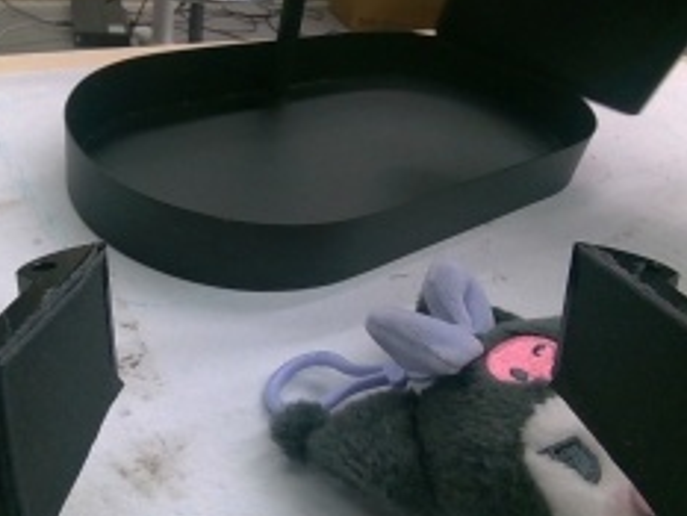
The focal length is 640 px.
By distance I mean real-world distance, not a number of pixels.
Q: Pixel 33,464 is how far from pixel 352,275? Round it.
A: Measured point to point, pixel 352,275 and pixel 33,464 are 7in apart.
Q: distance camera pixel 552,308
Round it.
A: The distance from the camera to pixel 552,308 is 11in.
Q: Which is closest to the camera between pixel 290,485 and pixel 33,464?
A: Of pixel 290,485 and pixel 33,464, nearest the camera position is pixel 33,464.
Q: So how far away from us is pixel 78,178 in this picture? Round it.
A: Pixel 78,178 lies at roughly 9in from the camera.
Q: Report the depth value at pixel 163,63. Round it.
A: Judging by eye, pixel 163,63 is 12in from the camera.
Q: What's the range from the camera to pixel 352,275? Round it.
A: From the lens, pixel 352,275 is about 10in away.
